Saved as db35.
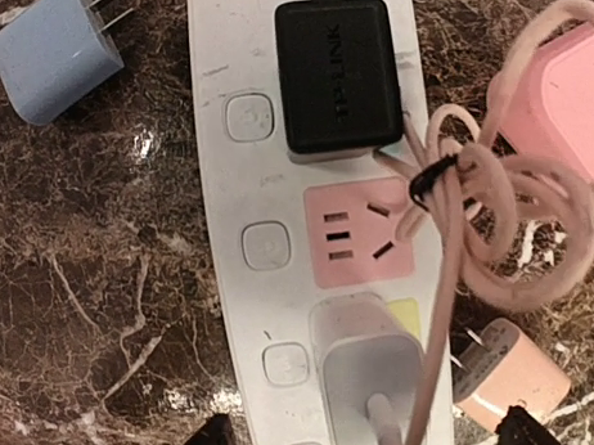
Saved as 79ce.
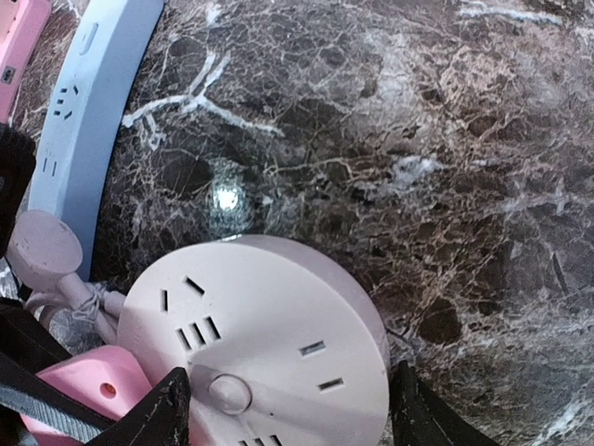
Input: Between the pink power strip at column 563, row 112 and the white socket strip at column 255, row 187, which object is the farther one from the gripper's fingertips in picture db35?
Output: the pink power strip
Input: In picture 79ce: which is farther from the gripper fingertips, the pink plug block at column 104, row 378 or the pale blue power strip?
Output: the pale blue power strip
